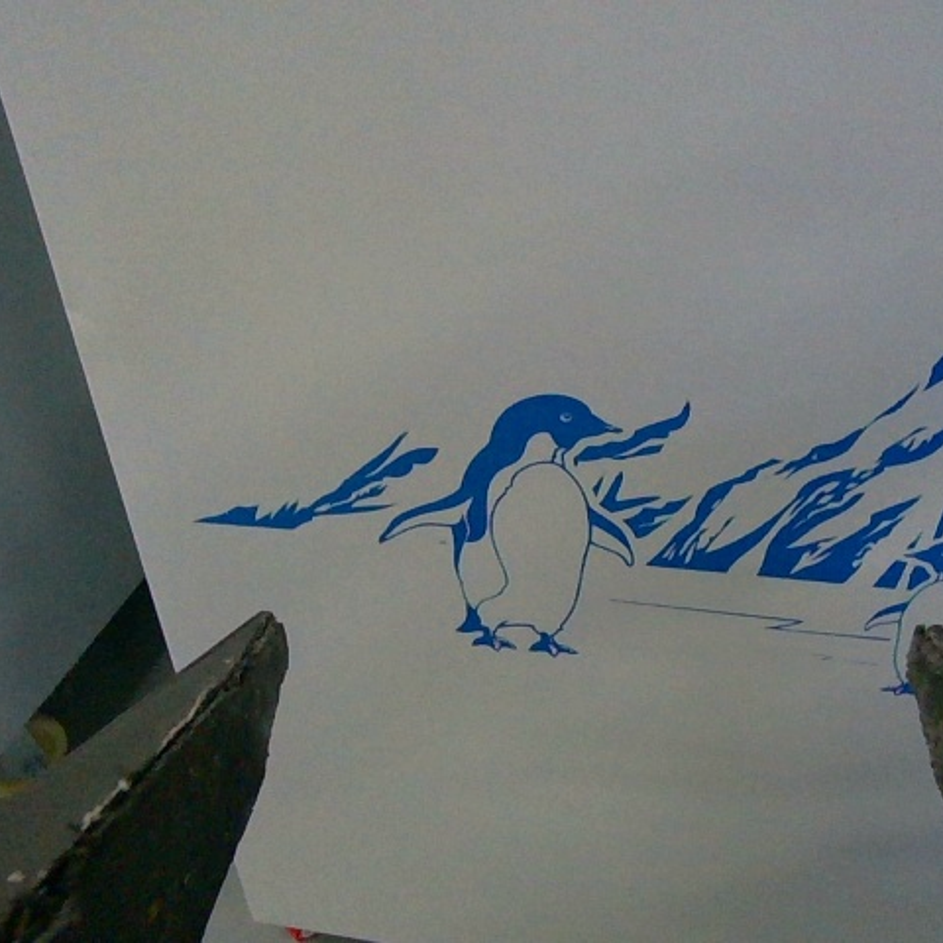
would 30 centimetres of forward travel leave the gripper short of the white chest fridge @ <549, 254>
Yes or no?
No.
